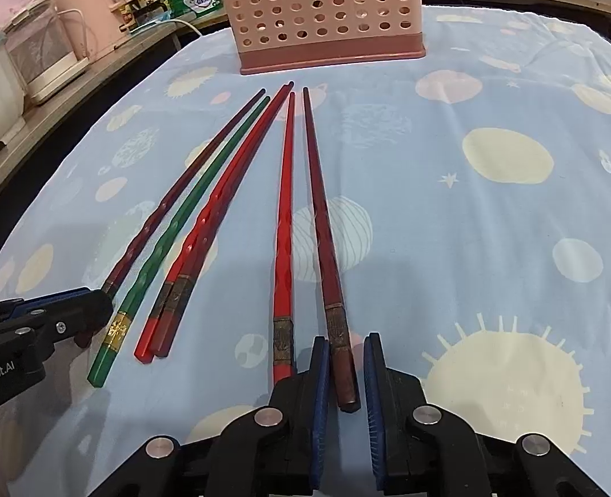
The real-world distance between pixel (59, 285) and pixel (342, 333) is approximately nineteen centimetres.
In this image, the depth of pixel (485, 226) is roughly fourteen centimetres.
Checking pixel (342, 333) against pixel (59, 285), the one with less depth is pixel (342, 333).
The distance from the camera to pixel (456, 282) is thirteen centimetres.
